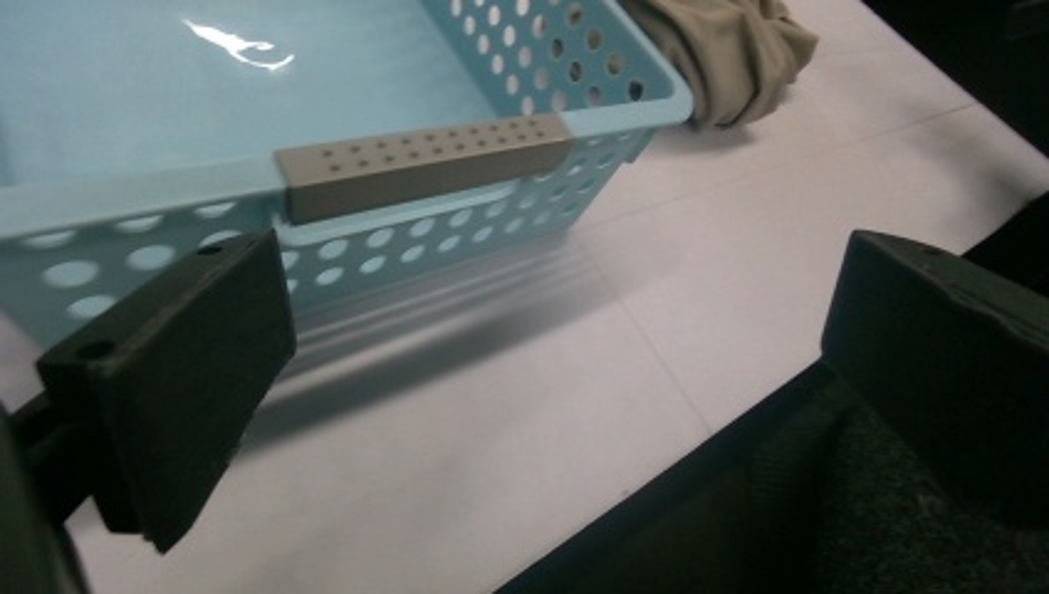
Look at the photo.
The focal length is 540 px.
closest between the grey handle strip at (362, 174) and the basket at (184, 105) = grey handle strip
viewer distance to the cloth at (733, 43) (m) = 0.291
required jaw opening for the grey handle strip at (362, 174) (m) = 0.015
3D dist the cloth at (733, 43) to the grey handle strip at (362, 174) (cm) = 25.4
